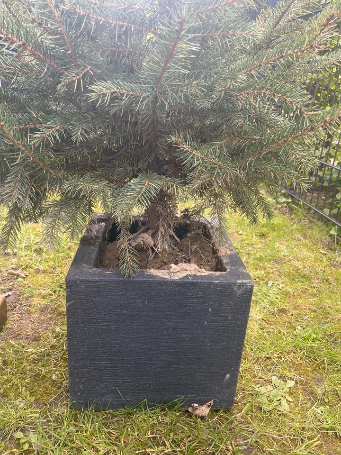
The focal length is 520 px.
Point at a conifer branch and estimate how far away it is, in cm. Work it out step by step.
Location: (160, 82)
Opposite edges: (152, 152), (180, 19)
Size in pixels = √((180 - 152)² + (152 - 19)²) = 136 px
True size ≈ 23.9 cm
Depth = focal length · true size / size in pixels = 520 · 23.9 / 136 = 91.4 cm
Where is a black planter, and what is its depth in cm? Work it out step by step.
Location: (154, 332)
Opposite edges: (67, 329), (244, 335)
Size in pixels = √((244 - 67)² + (335 - 329)²) = 177 px
True size ≈ 38.4 cm
Depth = focal length · true size / size in pixels = 520 · 38.4 / 177 = 112.8 cm
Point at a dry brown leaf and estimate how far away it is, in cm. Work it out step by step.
Location: (201, 408)
Opposite edges: (190, 412), (217, 400)
Size in pixels = √((217 - 190)² + (412 - 400)²) = 30 px
True size ≈ 6.7 cm
Depth = focal length · true size / size in pixels = 520 · 6.7 / 30 = 116.1 cm
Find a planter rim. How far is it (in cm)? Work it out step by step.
Location: (94, 271)
Opposite edges: (76, 254), (246, 271)
Size in pixels = √((246 - 76)² + (271 - 254)²) = 171 px
True size ≈ 37.9 cm
Depth = focal length · true size / size in pixels = 520 · 37.9 / 171 = 115.3 cm
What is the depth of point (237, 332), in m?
1.129
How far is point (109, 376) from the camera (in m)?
1.158
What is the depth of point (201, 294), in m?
1.095
